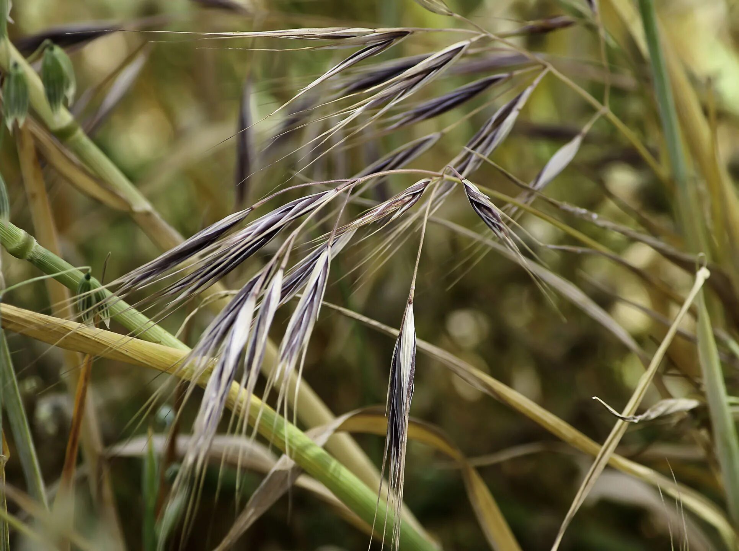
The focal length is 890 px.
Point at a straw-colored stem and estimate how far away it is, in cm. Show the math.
Pixel: (64, 312)
Opposite edges: (20, 128), (120, 545)
Size in the image = √((120 - 20)² + (545 - 128)²) = 429 px
True size ≈ 7.9 cm
Depth = focal length · true size / size in the image = 890 · 7.9 / 429 = 16.4 cm
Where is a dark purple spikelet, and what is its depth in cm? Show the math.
Pixel: (447, 101)
Opposite edges: (388, 127), (508, 74)
Size in the image = √((508 - 388)² + (127 - 74)²) = 131 px
True size ≈ 2.4 cm
Depth = focal length · true size / size in the image = 890 · 2.4 / 131 = 16.3 cm
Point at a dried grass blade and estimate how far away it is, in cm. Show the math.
Pixel: (656, 409)
Opposite edges: (592, 399), (702, 404)
Size in the image = √((702 - 592)² + (404 - 399)²) = 110 px
True size ≈ 1.9 cm
Depth = focal length · true size / size in the image = 890 · 1.9 / 110 = 15.4 cm
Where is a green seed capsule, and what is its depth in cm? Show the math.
Pixel: (57, 77)
Opposite edges: (53, 44), (58, 109)
Size in the image = √((58 - 53)² + (109 - 44)²) = 65 px
True size ≈ 1.1 cm
Depth = focal length · true size / size in the image = 890 · 1.1 / 65 = 15.1 cm
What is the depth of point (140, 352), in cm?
13.0
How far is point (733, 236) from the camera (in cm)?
18.6
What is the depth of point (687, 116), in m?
0.18
